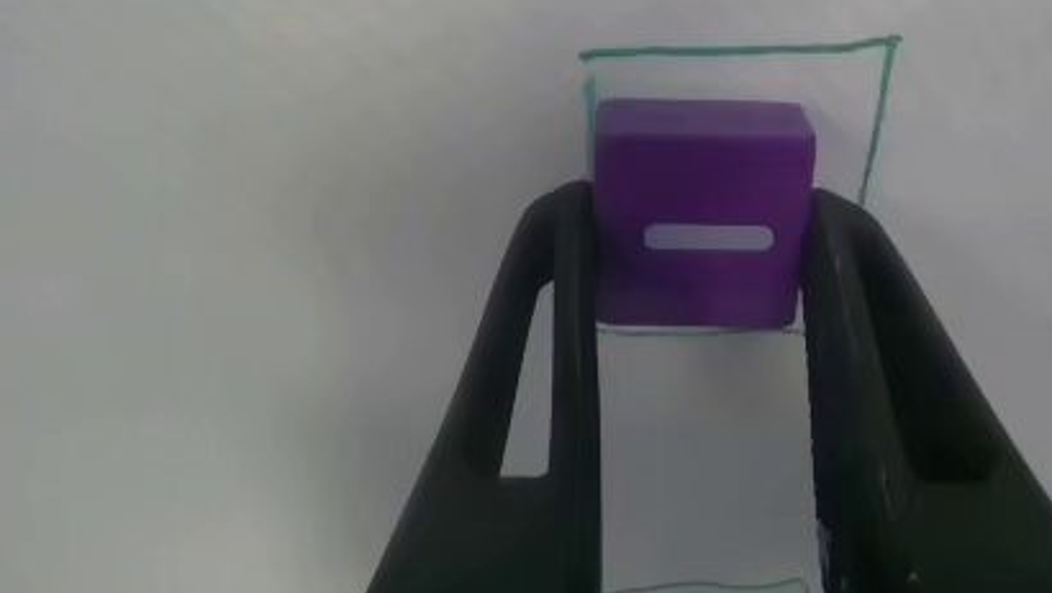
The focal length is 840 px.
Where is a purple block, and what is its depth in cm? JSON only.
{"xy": [701, 157], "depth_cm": 10.8}
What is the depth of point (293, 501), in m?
0.162
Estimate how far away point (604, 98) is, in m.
0.125
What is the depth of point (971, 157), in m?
0.129
